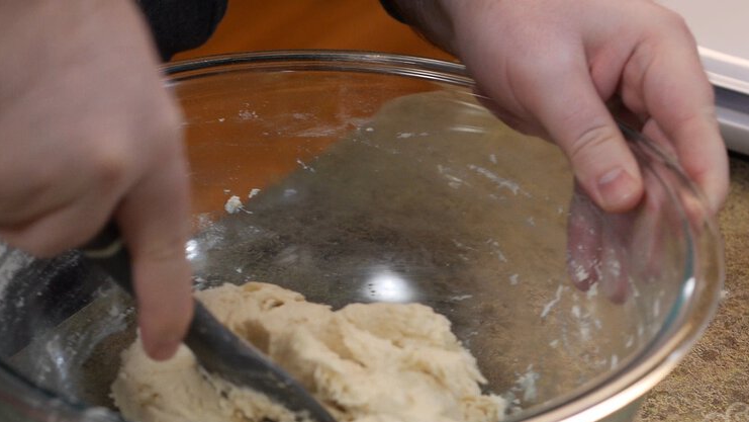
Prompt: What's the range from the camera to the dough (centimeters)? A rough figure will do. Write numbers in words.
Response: fifty-six centimetres

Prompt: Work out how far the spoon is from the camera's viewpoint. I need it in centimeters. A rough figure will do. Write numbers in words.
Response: fifty-one centimetres

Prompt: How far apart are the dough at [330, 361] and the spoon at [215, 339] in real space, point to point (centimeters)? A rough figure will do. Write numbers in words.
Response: seven centimetres

